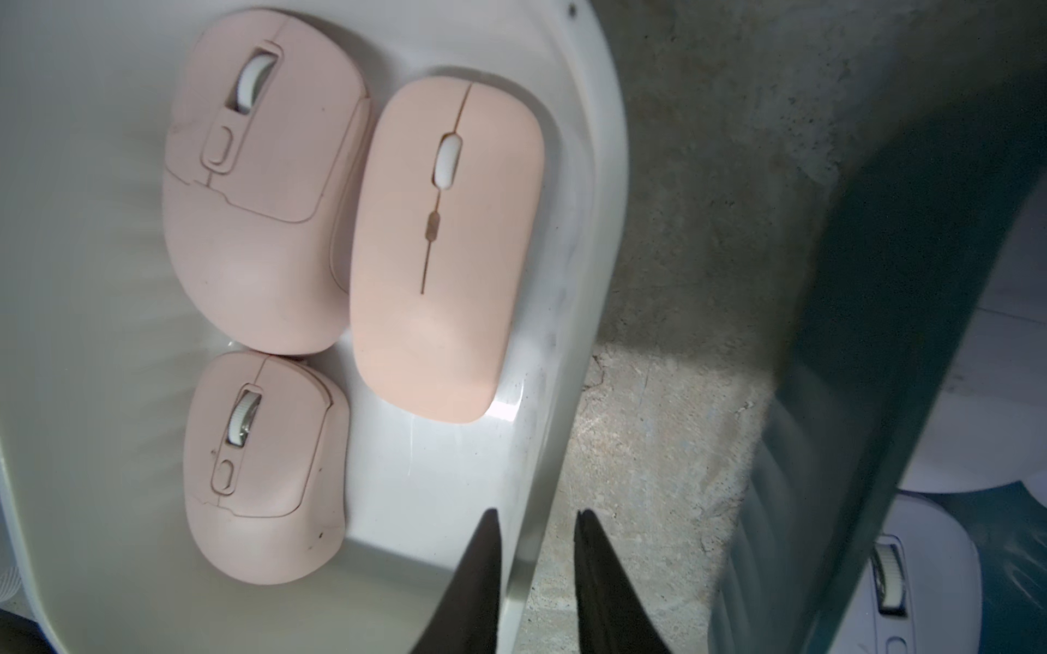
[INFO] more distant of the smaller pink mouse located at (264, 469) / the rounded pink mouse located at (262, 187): smaller pink mouse
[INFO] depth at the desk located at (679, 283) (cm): 13.3
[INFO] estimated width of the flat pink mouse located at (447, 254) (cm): 5.4
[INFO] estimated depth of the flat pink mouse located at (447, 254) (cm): 11.4
